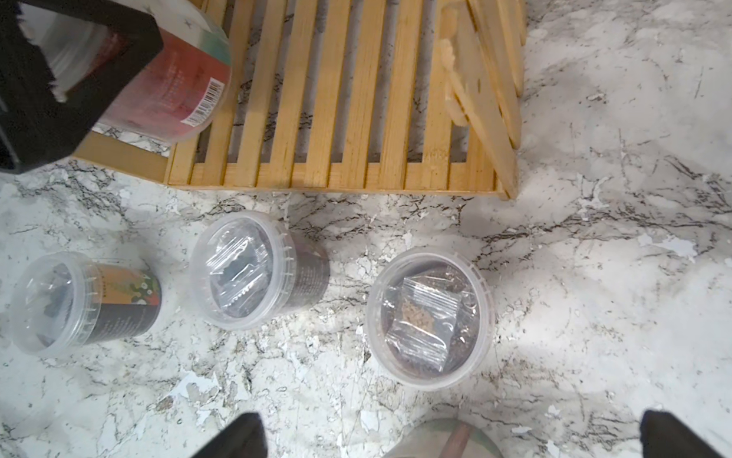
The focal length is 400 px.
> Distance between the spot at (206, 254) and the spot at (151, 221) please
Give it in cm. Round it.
15 cm
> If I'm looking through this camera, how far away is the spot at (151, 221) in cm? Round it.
40 cm
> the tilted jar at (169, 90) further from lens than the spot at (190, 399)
No
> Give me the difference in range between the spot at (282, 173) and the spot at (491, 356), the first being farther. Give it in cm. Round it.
7 cm
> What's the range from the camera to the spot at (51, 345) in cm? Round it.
33 cm
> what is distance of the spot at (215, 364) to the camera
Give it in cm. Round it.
34 cm
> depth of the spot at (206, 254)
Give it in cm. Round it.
28 cm
